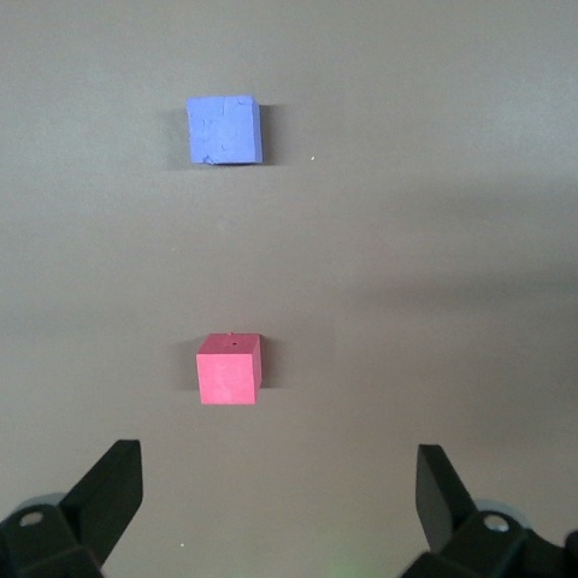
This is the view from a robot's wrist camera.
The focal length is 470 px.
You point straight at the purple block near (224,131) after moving 6.9 cm to the left and 18.9 cm up.
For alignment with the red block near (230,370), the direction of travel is left.
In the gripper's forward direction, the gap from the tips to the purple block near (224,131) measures 28.5 cm.
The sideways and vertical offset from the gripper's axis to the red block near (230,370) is 7.4 cm to the left and 4.7 cm down.
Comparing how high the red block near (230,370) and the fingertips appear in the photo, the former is higher.
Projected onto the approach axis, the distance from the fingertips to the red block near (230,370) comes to 32.8 cm.
